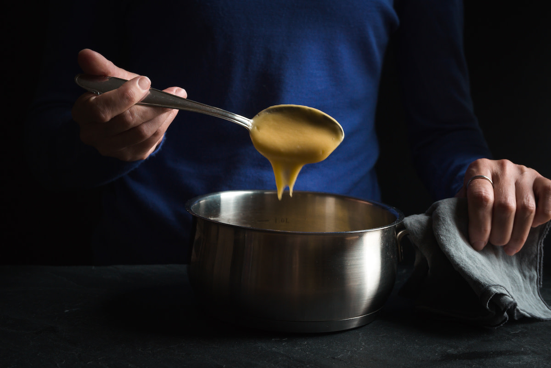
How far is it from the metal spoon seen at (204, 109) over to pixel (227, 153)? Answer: 0.173 meters
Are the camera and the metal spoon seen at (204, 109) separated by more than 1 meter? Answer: no
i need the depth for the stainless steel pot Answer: 0.513 meters
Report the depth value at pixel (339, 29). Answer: 0.753 meters
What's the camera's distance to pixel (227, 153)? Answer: 0.754 meters
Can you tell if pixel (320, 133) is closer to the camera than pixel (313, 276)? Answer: no
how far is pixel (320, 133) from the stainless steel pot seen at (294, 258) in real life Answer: 0.175 meters
